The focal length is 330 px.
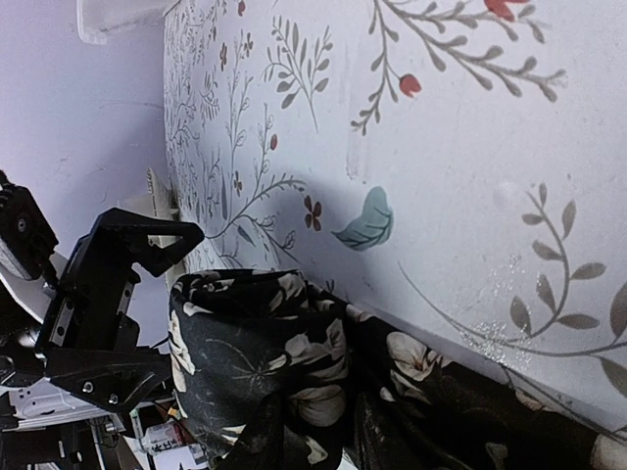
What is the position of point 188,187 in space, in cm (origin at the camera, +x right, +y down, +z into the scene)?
(-13.7, -4.9, 34.2)

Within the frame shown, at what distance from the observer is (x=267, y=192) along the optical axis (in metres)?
0.14

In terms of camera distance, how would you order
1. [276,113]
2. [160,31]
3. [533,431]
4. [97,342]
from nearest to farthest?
[533,431] < [276,113] < [97,342] < [160,31]

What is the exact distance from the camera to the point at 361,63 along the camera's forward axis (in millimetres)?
78

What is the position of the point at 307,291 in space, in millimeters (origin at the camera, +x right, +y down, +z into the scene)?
(-3, 20, 110)

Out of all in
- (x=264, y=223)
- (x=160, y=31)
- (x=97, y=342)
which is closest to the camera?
(x=264, y=223)

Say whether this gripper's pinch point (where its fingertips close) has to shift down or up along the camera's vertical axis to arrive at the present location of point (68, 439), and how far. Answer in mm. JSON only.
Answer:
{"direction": "down", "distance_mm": 543}

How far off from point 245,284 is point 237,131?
9.9cm

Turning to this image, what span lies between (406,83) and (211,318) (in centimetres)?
7.9

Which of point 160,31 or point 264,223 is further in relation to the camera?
point 160,31

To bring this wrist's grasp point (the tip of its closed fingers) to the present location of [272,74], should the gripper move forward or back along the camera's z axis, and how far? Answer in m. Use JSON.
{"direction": "forward", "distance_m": 0.029}

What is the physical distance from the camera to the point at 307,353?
0.09m

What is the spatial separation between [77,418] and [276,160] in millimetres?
892

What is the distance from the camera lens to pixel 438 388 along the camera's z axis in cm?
7.0

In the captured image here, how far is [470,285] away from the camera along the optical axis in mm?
62

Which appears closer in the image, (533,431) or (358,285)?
(533,431)

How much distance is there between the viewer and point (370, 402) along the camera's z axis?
8.0 cm

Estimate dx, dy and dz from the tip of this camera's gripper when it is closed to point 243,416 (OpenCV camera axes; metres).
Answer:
(-0.023, 0.004, -0.002)

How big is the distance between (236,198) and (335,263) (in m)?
0.10

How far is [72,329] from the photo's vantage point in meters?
0.18

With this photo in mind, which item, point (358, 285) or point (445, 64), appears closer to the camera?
point (445, 64)

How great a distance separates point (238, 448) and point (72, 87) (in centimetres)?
64.9

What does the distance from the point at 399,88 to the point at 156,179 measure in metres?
0.44

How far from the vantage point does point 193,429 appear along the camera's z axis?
0.11 meters

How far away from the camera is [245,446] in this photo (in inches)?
2.49

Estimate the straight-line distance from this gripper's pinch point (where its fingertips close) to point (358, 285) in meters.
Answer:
0.04

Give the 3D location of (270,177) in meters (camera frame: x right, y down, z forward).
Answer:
(-0.019, -0.023, 0.139)
